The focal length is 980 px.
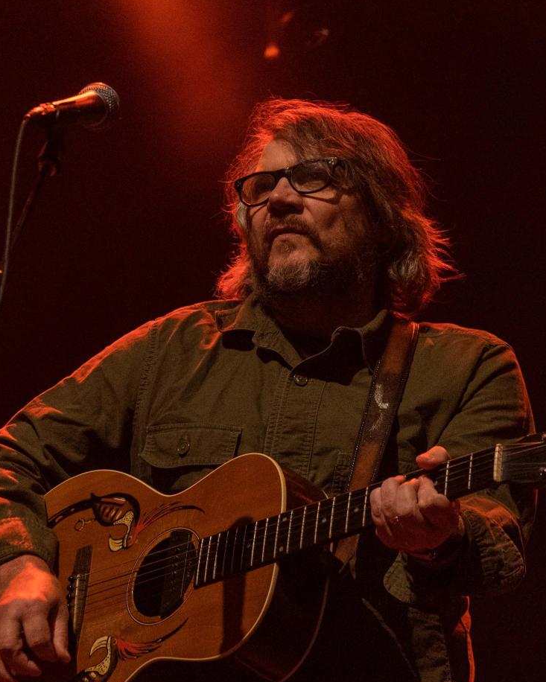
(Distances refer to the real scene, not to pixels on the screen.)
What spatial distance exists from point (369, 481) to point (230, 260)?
310cm

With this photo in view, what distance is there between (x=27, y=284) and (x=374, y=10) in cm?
253

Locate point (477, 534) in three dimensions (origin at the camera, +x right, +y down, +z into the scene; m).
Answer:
(0.48, 0.45, 2.26)

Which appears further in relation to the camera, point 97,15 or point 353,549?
point 97,15

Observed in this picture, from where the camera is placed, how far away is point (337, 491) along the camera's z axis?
2690 millimetres

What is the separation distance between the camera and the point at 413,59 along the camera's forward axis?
17.8 feet

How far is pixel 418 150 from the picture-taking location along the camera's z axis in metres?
5.34

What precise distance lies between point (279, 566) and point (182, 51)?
4.09 meters

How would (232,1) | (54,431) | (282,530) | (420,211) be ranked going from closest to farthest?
1. (282,530)
2. (54,431)
3. (420,211)
4. (232,1)

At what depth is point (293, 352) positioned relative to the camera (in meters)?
3.06

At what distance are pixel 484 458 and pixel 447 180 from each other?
3412 millimetres

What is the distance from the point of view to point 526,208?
5164mm

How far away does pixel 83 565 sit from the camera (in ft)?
8.92

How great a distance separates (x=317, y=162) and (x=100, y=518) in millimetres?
1422

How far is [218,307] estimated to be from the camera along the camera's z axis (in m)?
3.41

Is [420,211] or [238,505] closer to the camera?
[238,505]

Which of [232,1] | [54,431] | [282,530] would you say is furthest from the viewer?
[232,1]

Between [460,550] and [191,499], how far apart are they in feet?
2.56

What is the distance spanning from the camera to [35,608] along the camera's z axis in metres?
2.45

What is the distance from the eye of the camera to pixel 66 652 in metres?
2.48

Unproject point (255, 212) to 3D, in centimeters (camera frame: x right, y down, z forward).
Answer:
(-6, -45, 344)

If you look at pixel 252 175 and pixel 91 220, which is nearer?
pixel 252 175

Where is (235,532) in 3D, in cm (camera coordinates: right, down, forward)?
(-9, 48, 243)
